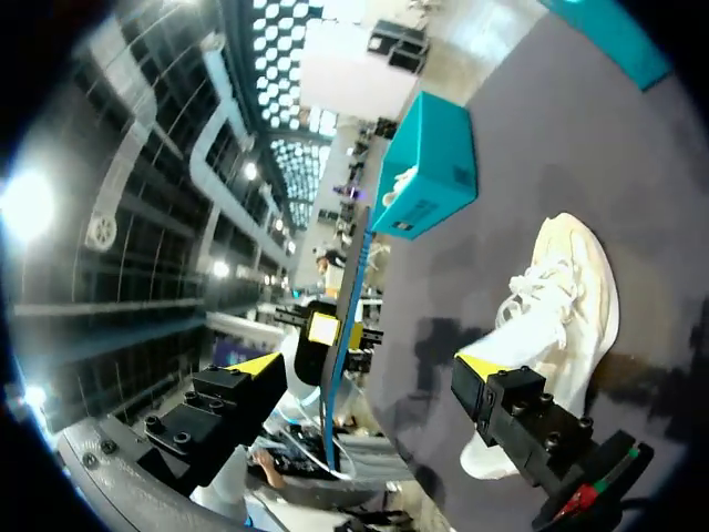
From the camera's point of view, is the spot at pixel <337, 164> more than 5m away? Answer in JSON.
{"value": true}
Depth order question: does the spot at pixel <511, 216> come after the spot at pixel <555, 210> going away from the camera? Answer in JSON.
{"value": true}
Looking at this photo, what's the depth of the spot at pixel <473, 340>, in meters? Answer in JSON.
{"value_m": 0.37}
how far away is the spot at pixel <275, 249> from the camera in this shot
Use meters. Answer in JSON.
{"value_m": 7.57}
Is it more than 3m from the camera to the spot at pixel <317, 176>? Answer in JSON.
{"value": true}
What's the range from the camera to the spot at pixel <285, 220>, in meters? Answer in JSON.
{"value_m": 7.64}
